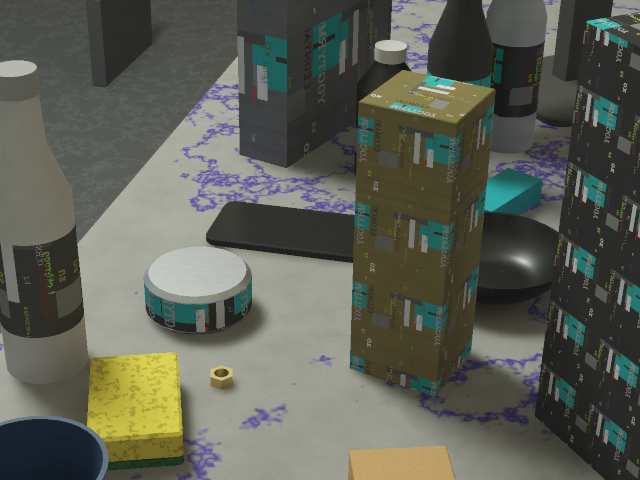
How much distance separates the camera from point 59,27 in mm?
3783

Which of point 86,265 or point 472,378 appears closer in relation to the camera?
point 472,378

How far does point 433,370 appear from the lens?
841 millimetres

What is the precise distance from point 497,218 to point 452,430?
0.865 ft

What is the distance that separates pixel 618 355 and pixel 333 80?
56.0cm

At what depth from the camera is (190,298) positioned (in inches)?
35.40

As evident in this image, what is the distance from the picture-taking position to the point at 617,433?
752mm

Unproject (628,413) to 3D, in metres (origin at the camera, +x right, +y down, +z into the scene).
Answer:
(0.192, 0.108, 0.737)

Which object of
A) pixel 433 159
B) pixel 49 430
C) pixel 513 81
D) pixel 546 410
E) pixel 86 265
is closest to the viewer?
pixel 49 430

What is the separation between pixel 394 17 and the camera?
158.9 cm

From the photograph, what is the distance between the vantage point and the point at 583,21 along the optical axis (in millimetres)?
1339

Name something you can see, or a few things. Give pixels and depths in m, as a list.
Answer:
- phone (284, 231): 1.047 m
- nut (221, 377): 0.854 m

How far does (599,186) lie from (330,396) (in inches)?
10.08

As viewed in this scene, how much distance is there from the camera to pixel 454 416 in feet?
2.729

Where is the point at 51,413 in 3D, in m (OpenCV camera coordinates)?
(-0.188, 0.121, 0.828)

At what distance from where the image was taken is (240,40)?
1141mm

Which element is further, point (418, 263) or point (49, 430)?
point (418, 263)

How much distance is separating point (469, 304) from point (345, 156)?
1.218ft
